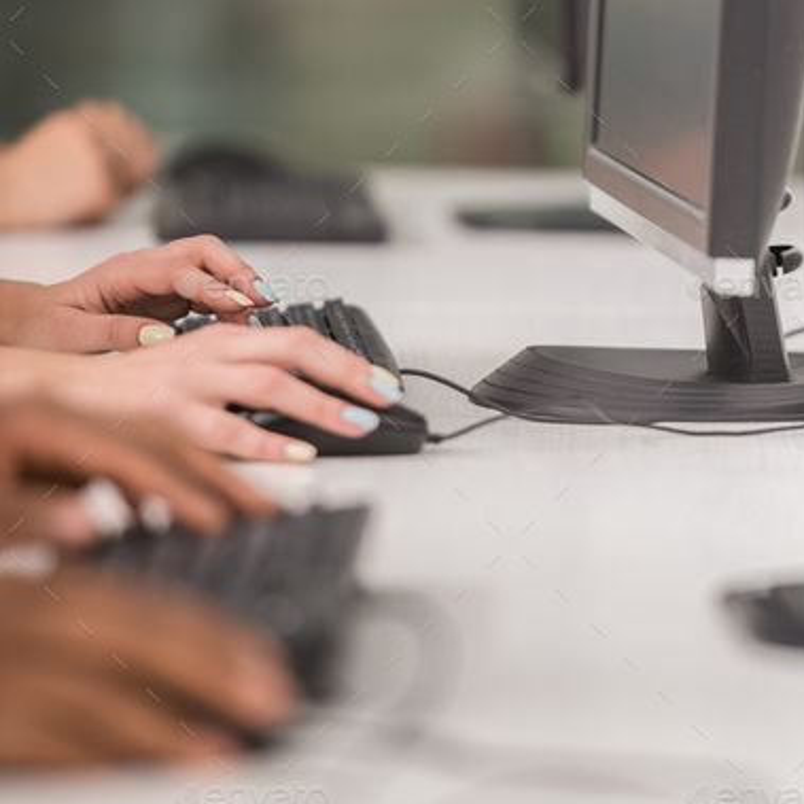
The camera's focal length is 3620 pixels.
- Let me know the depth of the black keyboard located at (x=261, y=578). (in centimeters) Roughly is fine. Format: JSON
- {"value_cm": 140}
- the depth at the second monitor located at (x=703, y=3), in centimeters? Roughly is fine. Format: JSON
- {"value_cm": 180}
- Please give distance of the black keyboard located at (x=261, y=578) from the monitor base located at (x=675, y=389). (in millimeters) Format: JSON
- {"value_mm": 561}
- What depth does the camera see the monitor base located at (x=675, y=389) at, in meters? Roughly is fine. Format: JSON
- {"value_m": 1.93}
